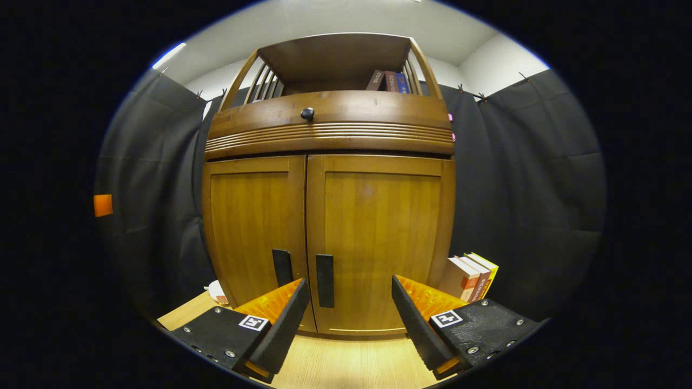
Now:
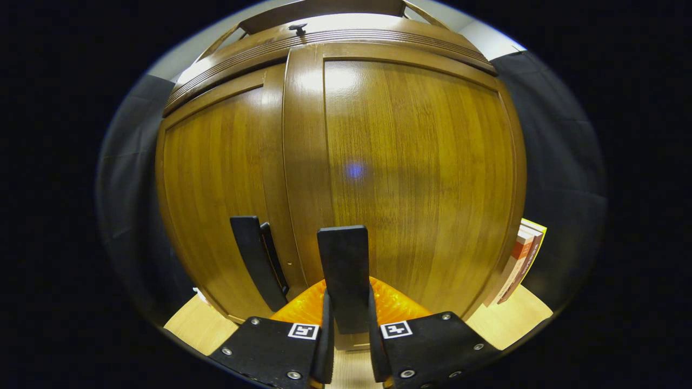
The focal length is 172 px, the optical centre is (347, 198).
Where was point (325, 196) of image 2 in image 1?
[317, 241]
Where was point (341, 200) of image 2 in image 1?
[324, 244]
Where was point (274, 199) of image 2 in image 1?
[291, 240]
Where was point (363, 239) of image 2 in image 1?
[329, 264]
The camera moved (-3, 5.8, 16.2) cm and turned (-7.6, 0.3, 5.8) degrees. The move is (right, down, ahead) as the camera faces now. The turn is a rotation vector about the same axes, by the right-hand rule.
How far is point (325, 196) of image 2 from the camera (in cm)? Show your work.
In image 1: (317, 241)
Lens distortion: too large to triangulate
Estimated depth ≈ 16.1 cm
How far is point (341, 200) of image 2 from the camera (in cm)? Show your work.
In image 1: (324, 244)
Lens distortion: too large to triangulate
Estimated depth ≈ 16.3 cm
